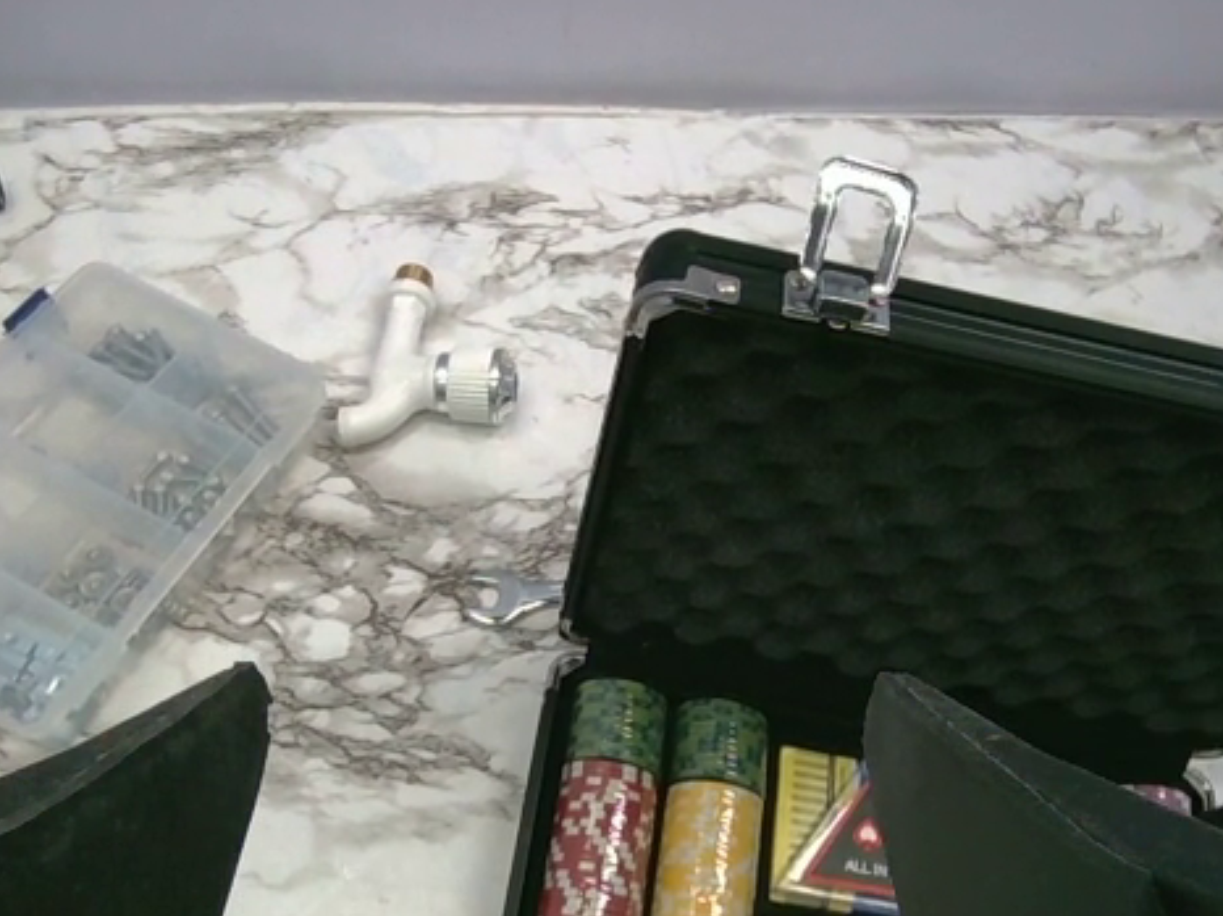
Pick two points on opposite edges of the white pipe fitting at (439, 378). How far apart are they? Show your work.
Physical span ≈ 7.5 cm
Edge pixels: (377, 353), (513, 409)
Span in the image = sqrt((513 - 377)^2 + (409 - 353)^2) = 147 px
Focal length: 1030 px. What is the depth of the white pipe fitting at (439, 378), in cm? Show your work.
Distance from the camera = focal length * physical span / span in the image = 1030 * 7.5 / 147 = 52.6 cm
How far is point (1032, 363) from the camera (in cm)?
26.7
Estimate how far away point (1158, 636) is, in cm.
38.8
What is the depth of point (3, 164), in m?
0.565
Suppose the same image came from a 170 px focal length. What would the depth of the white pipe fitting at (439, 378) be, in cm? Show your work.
Distance from the camera = focal length * physical span / span in the image = 170 * 7.5 / 147 = 8.7 cm
